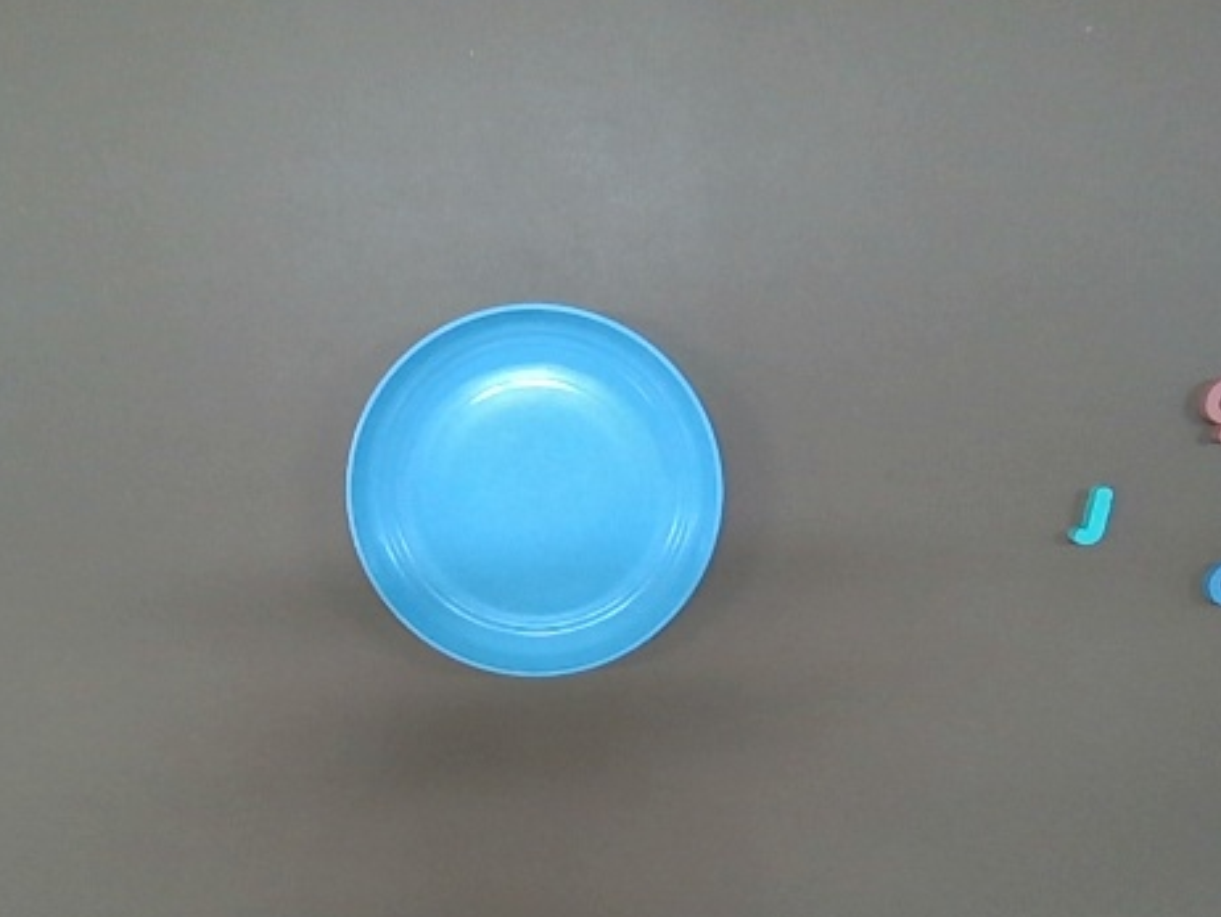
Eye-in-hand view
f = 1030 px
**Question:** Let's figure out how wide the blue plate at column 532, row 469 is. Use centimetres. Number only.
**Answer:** 19.7

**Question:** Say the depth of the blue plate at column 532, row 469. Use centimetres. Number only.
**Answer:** 55.2

